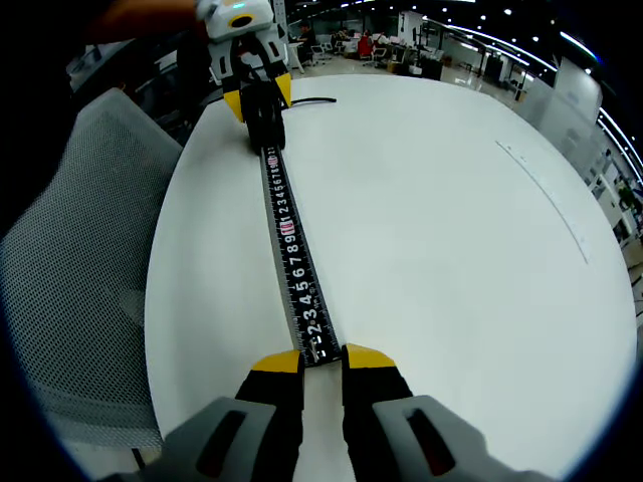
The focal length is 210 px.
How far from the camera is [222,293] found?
0.151 metres

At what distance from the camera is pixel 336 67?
3135mm

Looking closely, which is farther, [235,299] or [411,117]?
[411,117]

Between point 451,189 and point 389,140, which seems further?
point 389,140

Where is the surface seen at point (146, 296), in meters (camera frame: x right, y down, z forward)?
(-0.175, 0.048, 0.148)

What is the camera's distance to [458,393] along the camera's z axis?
103 mm

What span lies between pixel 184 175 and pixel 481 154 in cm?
46.1

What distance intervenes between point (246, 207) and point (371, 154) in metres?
0.158

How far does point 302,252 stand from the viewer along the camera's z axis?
15.6 cm

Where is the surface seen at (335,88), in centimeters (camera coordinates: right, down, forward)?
(2.2, -37.2, 39.6)

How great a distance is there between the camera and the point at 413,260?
0.161 meters

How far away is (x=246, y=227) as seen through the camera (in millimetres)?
184

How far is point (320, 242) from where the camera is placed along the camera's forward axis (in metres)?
0.173

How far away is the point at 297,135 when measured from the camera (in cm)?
26.9

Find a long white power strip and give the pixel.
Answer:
[543,191]

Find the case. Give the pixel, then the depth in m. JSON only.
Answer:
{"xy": [262, 122], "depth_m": 0.207}

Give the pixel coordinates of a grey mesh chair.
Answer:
(81, 280)

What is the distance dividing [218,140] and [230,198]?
0.167m

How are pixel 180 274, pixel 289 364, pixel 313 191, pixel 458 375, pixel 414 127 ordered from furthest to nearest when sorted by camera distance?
pixel 414 127, pixel 313 191, pixel 180 274, pixel 458 375, pixel 289 364
